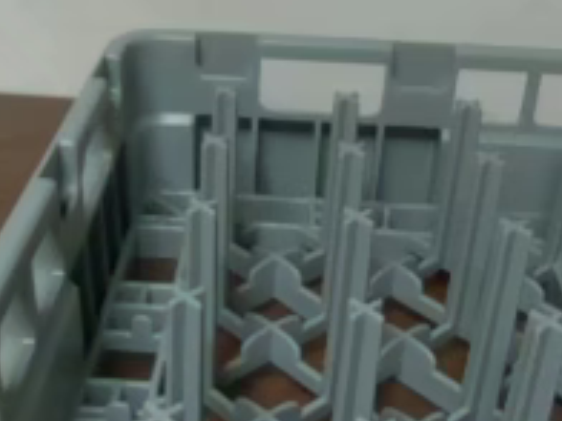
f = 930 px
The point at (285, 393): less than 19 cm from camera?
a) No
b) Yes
a)
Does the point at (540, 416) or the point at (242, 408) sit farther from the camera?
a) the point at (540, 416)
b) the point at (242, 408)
b)
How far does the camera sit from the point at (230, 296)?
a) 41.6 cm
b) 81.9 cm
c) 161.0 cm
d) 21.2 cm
a)
